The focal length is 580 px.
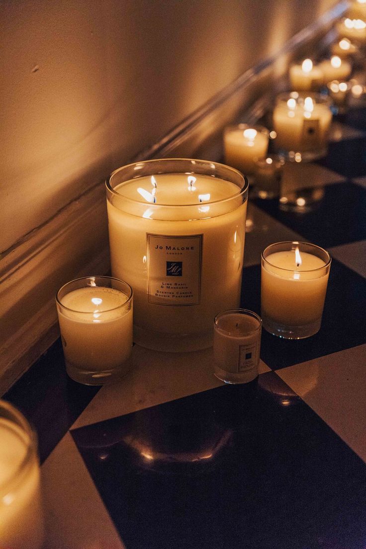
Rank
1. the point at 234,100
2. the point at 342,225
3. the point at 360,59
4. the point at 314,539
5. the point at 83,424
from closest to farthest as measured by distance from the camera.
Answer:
the point at 314,539
the point at 83,424
the point at 342,225
the point at 234,100
the point at 360,59

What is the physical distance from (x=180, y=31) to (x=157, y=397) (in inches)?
29.0

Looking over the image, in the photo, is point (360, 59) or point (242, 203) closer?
point (242, 203)

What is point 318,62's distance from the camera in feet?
7.13

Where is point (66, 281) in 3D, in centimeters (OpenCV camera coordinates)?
(-17, 1, 85)

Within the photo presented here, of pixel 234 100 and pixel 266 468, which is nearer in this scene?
pixel 266 468

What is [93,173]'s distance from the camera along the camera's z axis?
2.91 feet

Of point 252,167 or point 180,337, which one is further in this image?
point 252,167

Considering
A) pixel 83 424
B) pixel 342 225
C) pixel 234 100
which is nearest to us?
pixel 83 424

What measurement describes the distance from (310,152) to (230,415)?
911 mm

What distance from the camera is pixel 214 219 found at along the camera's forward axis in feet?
2.27

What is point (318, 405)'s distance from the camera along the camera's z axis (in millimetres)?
685

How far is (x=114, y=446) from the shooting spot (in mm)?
627

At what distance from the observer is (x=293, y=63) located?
6.51ft

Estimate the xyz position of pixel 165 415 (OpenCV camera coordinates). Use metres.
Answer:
(-0.02, 0.16, 0.67)

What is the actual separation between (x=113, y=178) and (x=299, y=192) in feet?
1.94

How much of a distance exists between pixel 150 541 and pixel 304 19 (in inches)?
78.5

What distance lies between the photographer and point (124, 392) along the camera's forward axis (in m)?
0.70

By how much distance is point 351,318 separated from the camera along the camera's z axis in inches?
33.3

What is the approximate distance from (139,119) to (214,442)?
1.99ft

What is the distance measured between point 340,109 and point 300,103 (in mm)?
345

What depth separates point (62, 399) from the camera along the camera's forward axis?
0.69 m

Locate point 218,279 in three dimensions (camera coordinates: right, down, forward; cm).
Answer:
(4, 1, 73)
